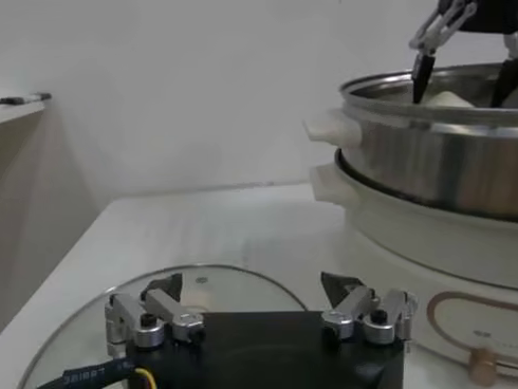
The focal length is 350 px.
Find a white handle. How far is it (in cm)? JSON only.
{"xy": [331, 129], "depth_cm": 31.0}
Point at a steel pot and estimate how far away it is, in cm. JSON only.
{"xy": [472, 161], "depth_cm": 22.5}
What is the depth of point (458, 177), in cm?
23.4
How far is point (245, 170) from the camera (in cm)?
70.0
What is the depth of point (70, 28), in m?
0.607
